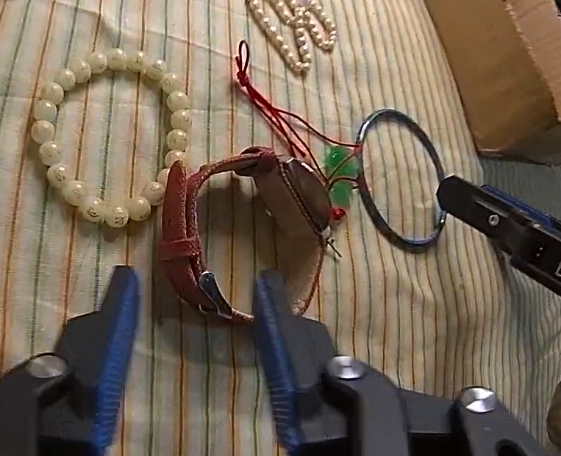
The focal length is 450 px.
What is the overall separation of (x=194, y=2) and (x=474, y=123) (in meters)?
0.19

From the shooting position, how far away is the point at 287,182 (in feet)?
0.50

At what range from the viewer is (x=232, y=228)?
0.16 m

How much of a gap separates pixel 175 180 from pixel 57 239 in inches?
1.62

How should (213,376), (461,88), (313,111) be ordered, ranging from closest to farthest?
(213,376) < (313,111) < (461,88)

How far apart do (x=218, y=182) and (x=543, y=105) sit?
0.634ft

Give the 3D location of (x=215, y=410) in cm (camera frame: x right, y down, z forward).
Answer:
(-1.9, 6.1, 14.2)

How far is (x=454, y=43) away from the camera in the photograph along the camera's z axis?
0.889ft

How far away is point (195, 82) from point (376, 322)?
0.406 ft

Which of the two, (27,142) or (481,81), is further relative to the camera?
(481,81)

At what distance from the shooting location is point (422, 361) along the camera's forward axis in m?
0.20

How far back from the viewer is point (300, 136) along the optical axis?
0.19 metres

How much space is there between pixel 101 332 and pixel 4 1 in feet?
0.41

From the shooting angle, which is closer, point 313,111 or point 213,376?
point 213,376

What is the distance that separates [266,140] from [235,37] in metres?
0.05

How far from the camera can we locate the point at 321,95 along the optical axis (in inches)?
7.86

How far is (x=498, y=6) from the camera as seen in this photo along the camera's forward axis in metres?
0.23

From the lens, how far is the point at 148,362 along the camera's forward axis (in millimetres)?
133

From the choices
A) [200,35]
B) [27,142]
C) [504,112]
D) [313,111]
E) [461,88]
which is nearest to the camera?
[27,142]

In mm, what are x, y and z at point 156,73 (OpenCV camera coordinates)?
(-44, -56, 152)

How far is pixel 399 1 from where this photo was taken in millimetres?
267

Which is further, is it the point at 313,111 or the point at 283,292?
the point at 313,111

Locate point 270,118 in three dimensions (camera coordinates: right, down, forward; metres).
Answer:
(-0.003, -0.043, 0.177)
